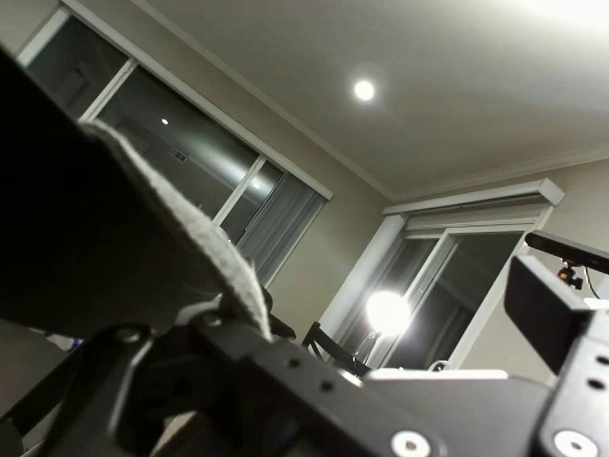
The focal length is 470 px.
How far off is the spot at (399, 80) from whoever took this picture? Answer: roughly 3.178 meters
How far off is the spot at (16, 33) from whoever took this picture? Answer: roughly 4.031 meters
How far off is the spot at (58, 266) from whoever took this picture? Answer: roughly 0.123 meters
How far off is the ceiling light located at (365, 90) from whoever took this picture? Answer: roughly 3.504 meters
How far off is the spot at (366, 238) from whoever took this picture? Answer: roughly 4.742 meters
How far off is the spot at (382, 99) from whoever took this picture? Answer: roughly 3.486 meters
